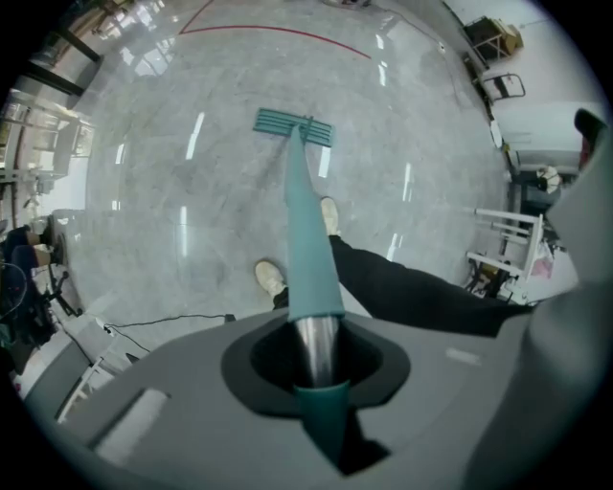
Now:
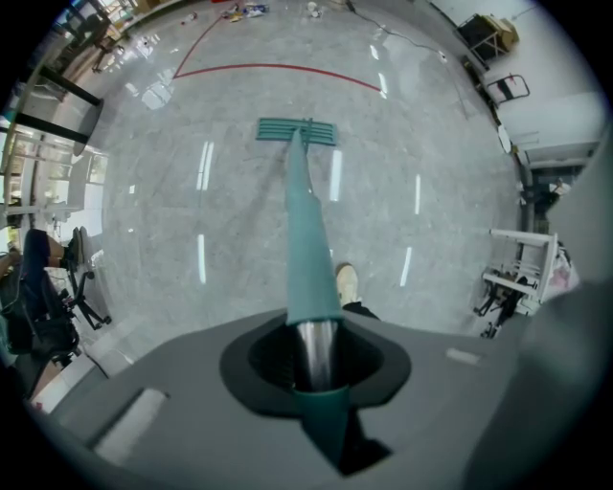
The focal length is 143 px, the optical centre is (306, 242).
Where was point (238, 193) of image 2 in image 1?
[224, 119]
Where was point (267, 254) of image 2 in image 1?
[244, 176]
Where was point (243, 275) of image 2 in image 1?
[216, 198]
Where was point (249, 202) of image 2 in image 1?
[233, 126]
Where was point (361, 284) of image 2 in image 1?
[342, 224]
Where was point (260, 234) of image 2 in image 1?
[239, 156]
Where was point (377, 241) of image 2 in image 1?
[360, 180]
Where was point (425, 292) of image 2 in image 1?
[410, 251]
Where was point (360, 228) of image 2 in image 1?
[342, 163]
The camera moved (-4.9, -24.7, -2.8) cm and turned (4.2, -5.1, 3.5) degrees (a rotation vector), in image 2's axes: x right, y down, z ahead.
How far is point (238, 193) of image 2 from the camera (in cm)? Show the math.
In image 1: (224, 119)
Lens distortion: too large to triangulate
Depth ≈ 50.4 cm
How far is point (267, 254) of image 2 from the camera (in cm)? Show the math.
In image 1: (244, 176)
Lens distortion: too large to triangulate
Depth ≈ 55.8 cm
